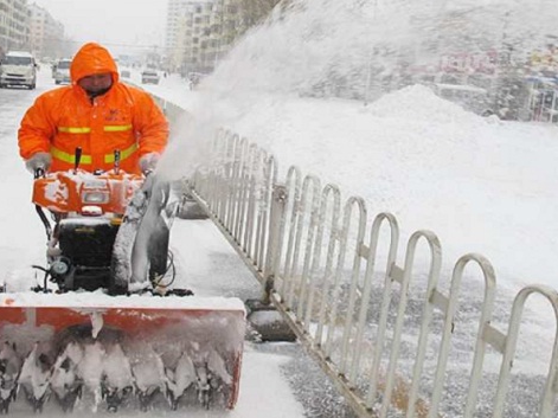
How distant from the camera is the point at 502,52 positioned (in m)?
15.9

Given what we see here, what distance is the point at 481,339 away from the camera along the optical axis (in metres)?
2.82

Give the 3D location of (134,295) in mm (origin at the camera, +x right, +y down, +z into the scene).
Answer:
(-704, 422, 3670)

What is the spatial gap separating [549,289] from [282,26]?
204 inches

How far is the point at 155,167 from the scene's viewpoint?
4.50 m

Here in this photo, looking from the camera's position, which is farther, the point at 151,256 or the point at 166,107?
the point at 166,107

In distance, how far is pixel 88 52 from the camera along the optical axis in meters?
4.49

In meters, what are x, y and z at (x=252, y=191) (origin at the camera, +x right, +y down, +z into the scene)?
(-0.22, -0.15, 6.25)

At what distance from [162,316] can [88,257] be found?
0.68 meters

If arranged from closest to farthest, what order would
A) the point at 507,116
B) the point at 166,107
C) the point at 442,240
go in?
the point at 442,240, the point at 166,107, the point at 507,116

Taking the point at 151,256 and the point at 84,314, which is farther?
the point at 151,256

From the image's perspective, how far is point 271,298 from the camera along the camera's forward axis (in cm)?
536

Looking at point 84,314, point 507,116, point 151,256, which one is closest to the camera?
point 84,314

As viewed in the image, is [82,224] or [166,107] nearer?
[82,224]

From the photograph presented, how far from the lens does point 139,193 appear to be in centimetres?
384

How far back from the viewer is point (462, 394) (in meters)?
4.43

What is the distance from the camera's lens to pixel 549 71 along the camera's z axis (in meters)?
23.6

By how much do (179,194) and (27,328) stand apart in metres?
7.13

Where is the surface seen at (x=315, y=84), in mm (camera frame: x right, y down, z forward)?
(384, -1299, 7752)

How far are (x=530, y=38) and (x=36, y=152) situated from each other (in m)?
7.69

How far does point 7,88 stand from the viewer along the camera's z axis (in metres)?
40.3

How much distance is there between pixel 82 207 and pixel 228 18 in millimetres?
33684

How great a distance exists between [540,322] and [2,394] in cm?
426
